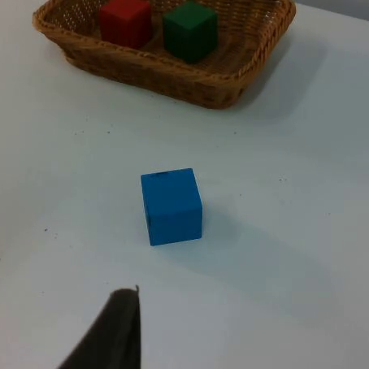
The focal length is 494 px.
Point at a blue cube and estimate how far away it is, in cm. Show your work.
Pixel: (172, 206)
Opposite edges: (168, 171), (178, 241)
Size in pixels = √((178 − 168)² + (241 − 171)²) = 71 px
Real size ≈ 6.7 cm
Distance = focal length × real size ÷ size in pixels = 494 × 6.7 ÷ 71 = 46.6 cm
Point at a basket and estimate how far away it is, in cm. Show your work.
Pixel: (162, 75)
Opposite edges: (43, 34), (274, 47)
Size in pixels = √((274 − 43)² + (47 − 34)²) = 231 px
Real size ≈ 27.5 cm
Distance = focal length × real size ÷ size in pixels = 494 × 27.5 ÷ 231 = 58.8 cm
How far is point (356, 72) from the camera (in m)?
0.623
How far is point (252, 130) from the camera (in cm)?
56.4
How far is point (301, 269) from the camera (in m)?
0.443
